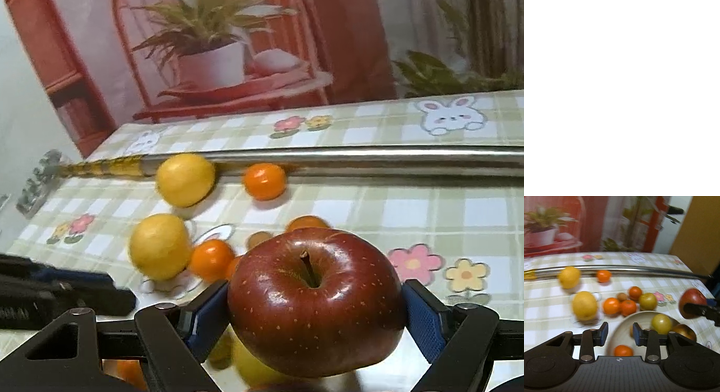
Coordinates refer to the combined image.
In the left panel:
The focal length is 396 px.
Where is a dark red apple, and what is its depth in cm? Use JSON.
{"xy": [315, 303], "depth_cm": 11.4}
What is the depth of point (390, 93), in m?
0.683
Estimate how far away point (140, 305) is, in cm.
31.2
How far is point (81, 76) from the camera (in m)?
0.775
